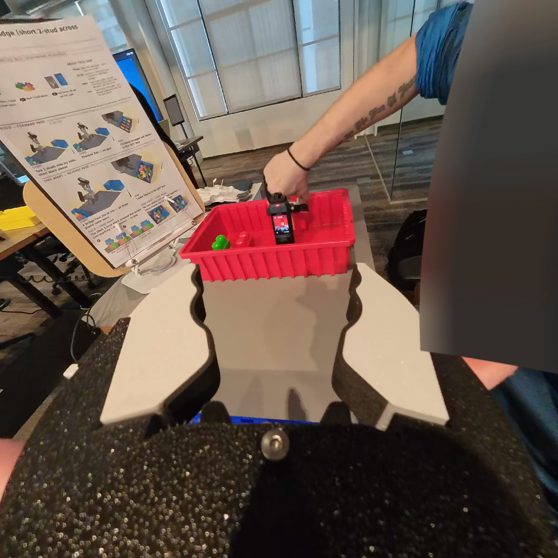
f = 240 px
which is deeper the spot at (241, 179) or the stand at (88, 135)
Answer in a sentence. Out of the spot at (241, 179) and the stand at (88, 135), the one further from the camera is the spot at (241, 179).
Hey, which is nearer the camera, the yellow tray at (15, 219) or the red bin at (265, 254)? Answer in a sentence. Between the yellow tray at (15, 219) and the red bin at (265, 254), the one that comes first in depth is the red bin.
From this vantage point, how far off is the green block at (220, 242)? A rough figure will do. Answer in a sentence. Looking through the camera, the green block at (220, 242) is about 63 cm away.
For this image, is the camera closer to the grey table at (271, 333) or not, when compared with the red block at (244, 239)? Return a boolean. True
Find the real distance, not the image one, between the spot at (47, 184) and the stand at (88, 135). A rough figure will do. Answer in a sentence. The segment joining the spot at (47, 184) and the stand at (88, 135) has a length of 14 cm.
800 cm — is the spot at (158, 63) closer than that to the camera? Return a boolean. True
